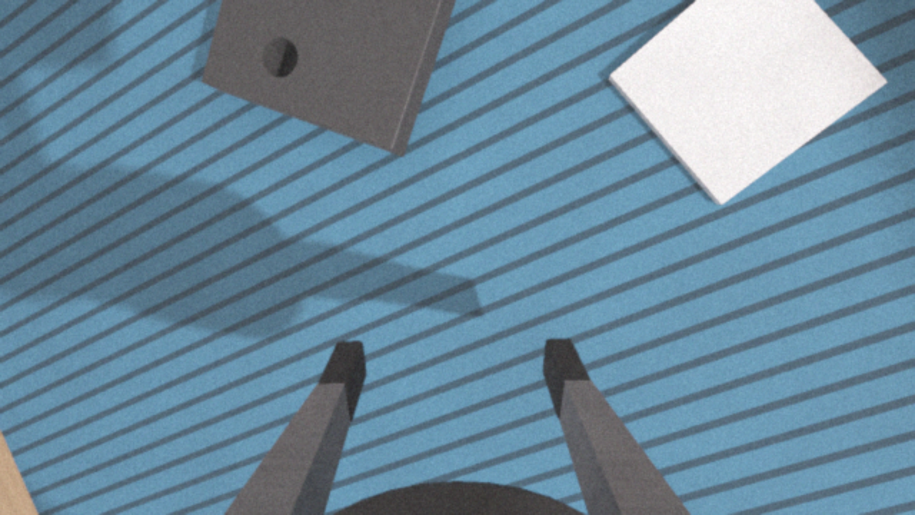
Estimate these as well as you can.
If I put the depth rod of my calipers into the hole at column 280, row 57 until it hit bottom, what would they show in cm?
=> 1.4 cm
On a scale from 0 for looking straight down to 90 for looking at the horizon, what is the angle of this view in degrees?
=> 11 degrees
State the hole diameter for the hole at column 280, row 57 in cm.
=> 1.7 cm
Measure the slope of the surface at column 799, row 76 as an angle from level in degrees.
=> 0 degrees
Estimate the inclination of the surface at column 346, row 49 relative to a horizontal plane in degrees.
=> 0 degrees
